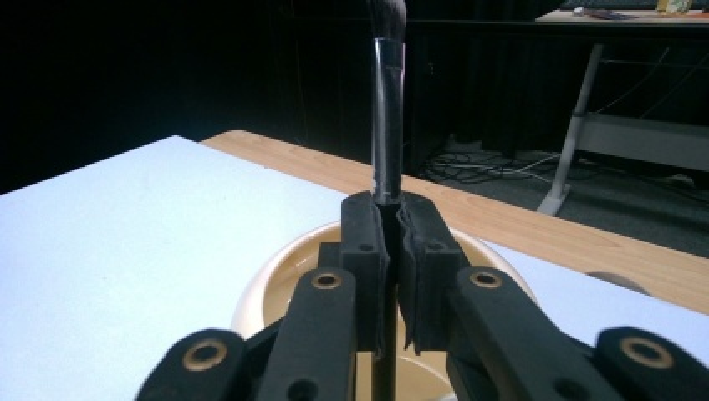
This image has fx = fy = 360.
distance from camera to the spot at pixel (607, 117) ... 135.9 centimetres
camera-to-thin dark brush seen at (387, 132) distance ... 9.7 centimetres
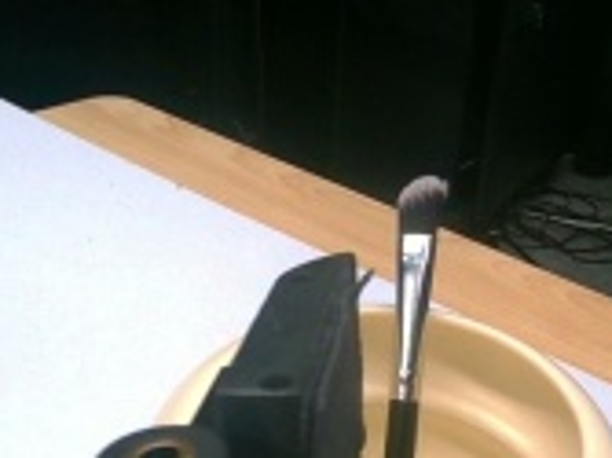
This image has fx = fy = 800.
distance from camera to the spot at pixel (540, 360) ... 18.3 centimetres
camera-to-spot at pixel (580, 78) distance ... 201.1 centimetres
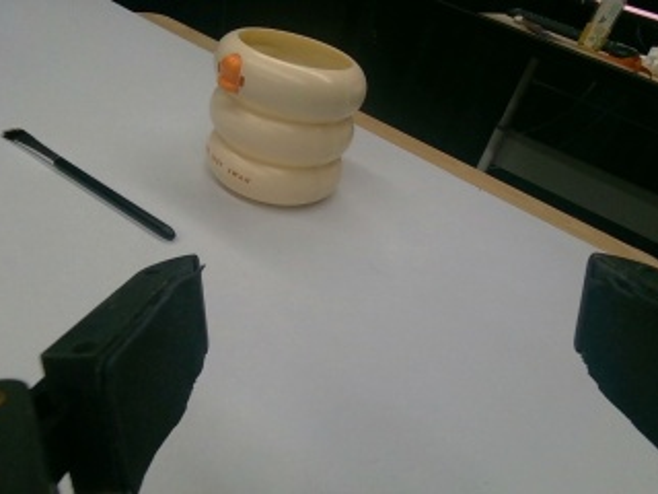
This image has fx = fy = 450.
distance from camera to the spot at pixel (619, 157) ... 154.9 centimetres
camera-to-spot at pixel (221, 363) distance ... 21.3 centimetres
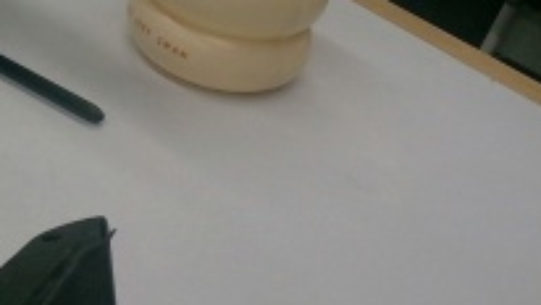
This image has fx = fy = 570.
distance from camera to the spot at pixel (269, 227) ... 24.0 centimetres
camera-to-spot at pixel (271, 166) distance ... 27.3 centimetres
